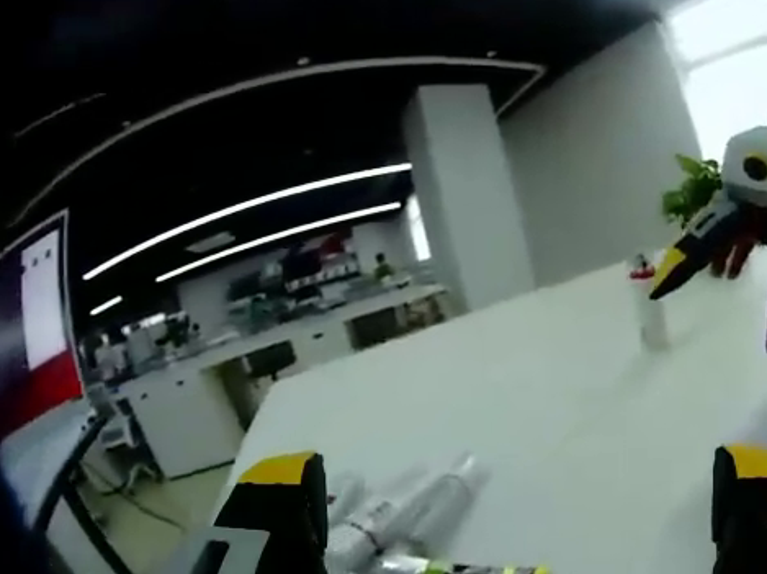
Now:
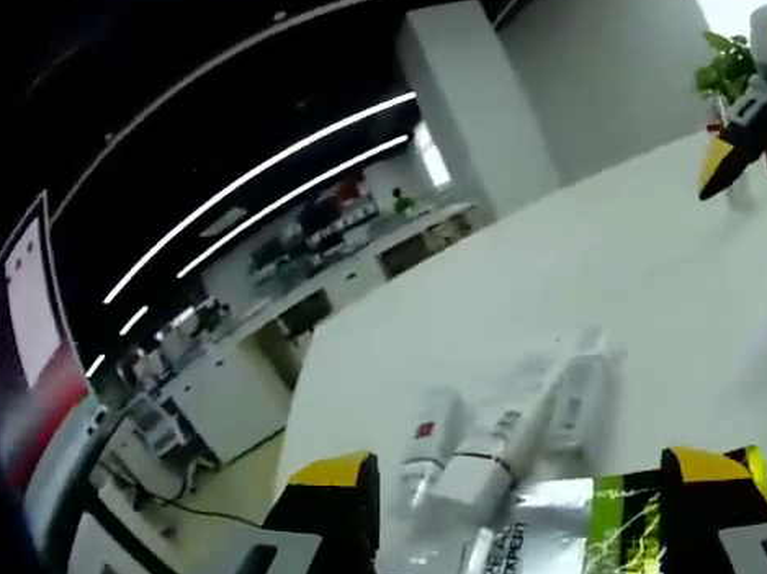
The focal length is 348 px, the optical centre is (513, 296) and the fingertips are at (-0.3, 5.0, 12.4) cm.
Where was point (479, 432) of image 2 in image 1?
[364, 510]
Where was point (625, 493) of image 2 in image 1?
[452, 573]
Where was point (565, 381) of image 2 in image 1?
[430, 489]
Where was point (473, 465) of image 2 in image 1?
[351, 531]
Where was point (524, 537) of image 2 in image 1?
out of view
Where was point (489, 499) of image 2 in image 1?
[356, 557]
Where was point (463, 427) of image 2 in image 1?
[357, 504]
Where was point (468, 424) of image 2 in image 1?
[361, 503]
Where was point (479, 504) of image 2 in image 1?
[348, 558]
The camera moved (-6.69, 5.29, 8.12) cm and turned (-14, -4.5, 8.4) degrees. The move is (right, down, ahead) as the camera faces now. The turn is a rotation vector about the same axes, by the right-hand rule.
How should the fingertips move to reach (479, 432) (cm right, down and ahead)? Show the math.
Match in image 1: (364, 510)
Lens distortion: too large to triangulate
Depth ≈ 21.5 cm
Right of the camera ≈ -2.2 cm
Down from the camera ≈ 8.9 cm
From the fingertips = (right, down, depth) − fingertips = (-2.2, 8.9, 21.5) − (-0.3, 5.0, 12.4) = (-1.9, 3.9, 9.1) cm
Between the fingers? no
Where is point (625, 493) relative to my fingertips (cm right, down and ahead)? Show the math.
Match in image 1: (452, 573)
Lens distortion: too large to triangulate
Depth ≈ 15.7 cm
Right of the camera ≈ 6.0 cm
Down from the camera ≈ 10.5 cm
From the fingertips = (right, down, depth) − fingertips = (6.0, 10.5, 15.7) − (-0.3, 5.0, 12.4) = (6.3, 5.5, 3.3) cm
Between the fingers? no
